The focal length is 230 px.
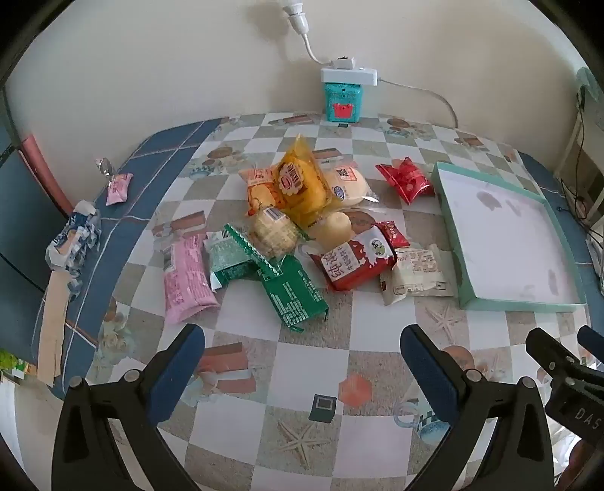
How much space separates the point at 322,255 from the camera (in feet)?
0.840

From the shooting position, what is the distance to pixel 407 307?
21.7cm

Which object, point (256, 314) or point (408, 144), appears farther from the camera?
point (408, 144)

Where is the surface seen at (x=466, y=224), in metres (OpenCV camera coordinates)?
(0.234, -0.049, 0.264)

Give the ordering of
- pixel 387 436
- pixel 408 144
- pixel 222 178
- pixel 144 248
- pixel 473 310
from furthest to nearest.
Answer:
pixel 408 144, pixel 222 178, pixel 144 248, pixel 473 310, pixel 387 436

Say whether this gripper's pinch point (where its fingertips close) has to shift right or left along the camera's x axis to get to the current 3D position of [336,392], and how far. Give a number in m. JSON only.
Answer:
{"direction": "right", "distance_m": 0.032}

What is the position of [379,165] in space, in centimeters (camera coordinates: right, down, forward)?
(10.9, -13.0, 28.8)

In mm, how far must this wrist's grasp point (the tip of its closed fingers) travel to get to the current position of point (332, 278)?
96

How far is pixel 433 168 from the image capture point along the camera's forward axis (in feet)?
1.007

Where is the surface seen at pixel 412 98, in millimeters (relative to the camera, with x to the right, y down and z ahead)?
(265, -384, 406)

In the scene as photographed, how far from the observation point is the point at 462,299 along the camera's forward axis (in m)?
0.205

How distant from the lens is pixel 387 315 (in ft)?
0.706

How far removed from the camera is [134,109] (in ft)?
1.550

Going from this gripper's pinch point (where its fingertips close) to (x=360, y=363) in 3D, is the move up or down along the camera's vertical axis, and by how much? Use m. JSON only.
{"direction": "down", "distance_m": 0.060}

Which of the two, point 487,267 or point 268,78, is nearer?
point 487,267

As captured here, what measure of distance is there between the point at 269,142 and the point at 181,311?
1.129 feet

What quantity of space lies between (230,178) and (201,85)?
362mm

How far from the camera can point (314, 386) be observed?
184 millimetres

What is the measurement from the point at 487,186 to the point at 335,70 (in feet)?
1.199

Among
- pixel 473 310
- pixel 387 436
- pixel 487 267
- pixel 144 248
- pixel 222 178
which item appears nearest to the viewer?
pixel 387 436

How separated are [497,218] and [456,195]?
0.084 m

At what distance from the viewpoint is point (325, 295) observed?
9.15 inches

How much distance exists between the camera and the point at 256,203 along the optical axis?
0.268m

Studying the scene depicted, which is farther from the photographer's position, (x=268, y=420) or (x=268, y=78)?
(x=268, y=78)

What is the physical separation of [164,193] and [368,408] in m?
0.436

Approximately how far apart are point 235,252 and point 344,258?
0.365ft

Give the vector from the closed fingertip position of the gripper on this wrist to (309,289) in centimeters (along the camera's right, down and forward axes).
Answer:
(0.8, -0.8, 8.0)
